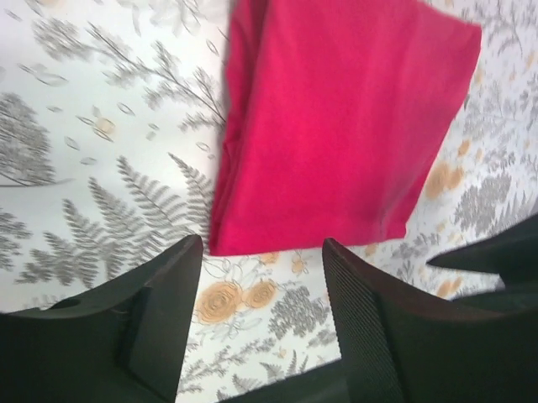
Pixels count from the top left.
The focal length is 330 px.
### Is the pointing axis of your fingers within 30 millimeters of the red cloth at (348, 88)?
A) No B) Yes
A

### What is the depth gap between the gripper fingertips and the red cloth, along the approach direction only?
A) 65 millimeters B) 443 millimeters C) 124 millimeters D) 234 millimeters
C

